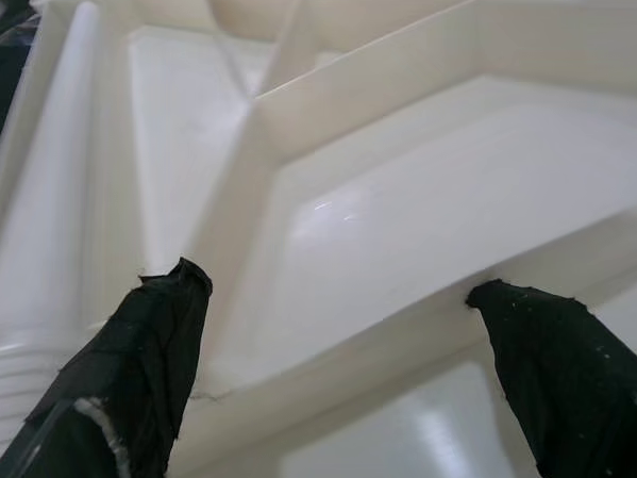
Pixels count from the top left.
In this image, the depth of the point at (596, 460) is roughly 6 centimetres.
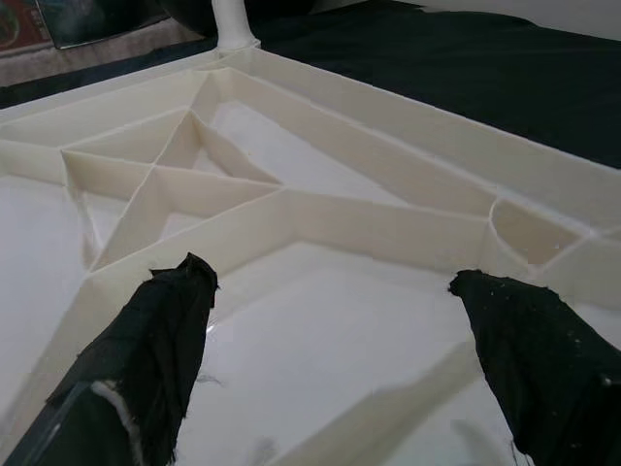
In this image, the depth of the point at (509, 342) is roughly 8 centimetres.
